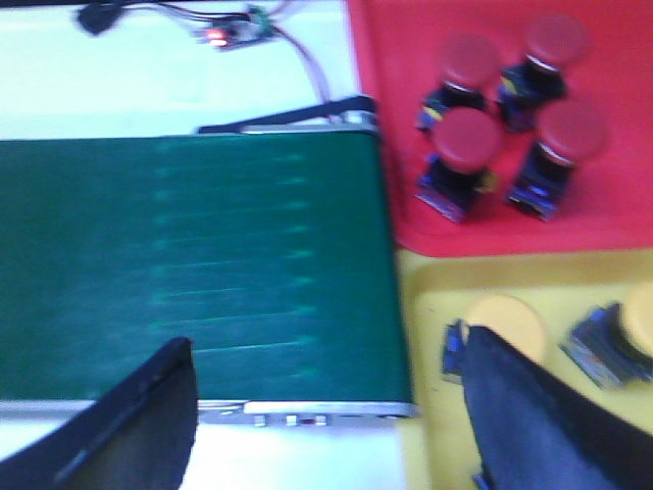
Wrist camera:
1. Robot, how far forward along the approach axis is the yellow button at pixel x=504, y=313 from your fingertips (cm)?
11.3 cm forward.
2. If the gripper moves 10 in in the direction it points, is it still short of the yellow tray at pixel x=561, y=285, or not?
Nope
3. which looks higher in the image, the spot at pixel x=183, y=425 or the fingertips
The fingertips are higher in the image.
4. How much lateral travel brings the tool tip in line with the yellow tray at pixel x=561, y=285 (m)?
Roughly 0.148 m right for the yellow tray at pixel x=561, y=285.
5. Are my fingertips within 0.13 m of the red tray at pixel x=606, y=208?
Nope
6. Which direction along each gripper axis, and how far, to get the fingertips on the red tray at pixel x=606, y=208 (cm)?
The TCP reaches the red tray at pixel x=606, y=208 after a tool-frame translation of 18.7 cm right, 3.4 cm down and 23.0 cm forward.
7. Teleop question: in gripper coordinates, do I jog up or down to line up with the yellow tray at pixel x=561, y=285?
To aim directly at the yellow tray at pixel x=561, y=285, the end effector must shift, in its own frame, down.
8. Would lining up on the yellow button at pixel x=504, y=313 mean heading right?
Yep
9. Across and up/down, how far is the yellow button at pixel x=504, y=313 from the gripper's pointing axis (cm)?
To center the yellow button at pixel x=504, y=313 on the tool axis, the gripper moves 8.2 cm right and 4.9 cm down.
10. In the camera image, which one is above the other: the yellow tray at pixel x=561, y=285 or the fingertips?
In the camera image, the yellow tray at pixel x=561, y=285 is above the fingertips.
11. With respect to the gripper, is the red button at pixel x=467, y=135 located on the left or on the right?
Right!
